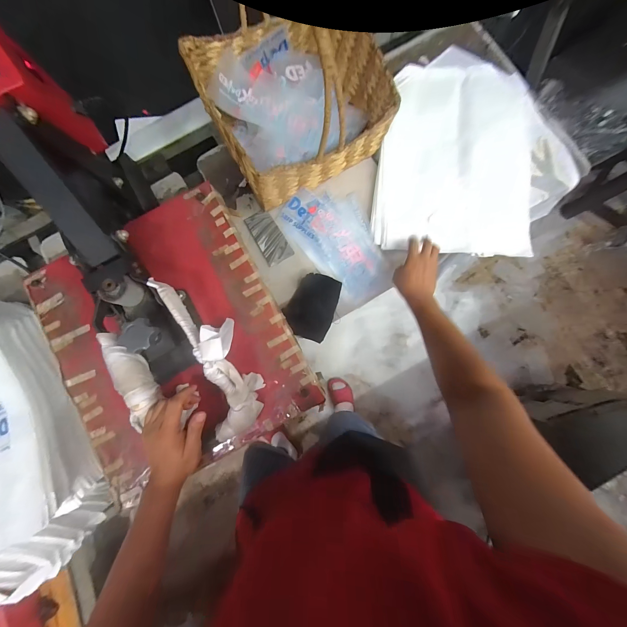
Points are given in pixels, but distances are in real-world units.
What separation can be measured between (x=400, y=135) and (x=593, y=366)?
155.6 cm

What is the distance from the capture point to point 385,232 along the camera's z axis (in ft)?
2.150

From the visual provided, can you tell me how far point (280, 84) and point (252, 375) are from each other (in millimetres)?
680

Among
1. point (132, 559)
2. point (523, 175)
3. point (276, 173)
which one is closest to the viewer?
point (132, 559)

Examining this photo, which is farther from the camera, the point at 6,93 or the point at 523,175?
the point at 523,175

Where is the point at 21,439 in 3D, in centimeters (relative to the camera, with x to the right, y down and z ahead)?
(-57.1, 24.6, 53.0)

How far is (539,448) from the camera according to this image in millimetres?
279

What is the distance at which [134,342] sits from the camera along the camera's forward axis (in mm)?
401

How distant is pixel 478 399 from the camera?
1.139 ft

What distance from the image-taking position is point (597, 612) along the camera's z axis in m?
0.142

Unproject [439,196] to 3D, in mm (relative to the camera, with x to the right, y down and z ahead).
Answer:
(312, -291, 674)

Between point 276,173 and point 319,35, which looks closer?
point 319,35

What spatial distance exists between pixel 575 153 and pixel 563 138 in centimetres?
4.9

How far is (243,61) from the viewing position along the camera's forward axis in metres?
0.619

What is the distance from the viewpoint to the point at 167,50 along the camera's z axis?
2.259ft

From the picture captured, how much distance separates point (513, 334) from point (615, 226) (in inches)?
26.77

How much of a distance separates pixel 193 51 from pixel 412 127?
514 millimetres

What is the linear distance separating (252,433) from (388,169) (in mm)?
672

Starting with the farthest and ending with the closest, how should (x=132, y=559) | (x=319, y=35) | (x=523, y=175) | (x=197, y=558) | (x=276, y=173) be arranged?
(x=197, y=558)
(x=523, y=175)
(x=276, y=173)
(x=319, y=35)
(x=132, y=559)

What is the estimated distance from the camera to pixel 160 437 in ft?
1.256

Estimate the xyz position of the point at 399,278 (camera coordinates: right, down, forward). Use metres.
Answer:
(0.184, -0.075, 0.581)

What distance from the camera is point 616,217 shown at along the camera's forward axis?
4.338 ft
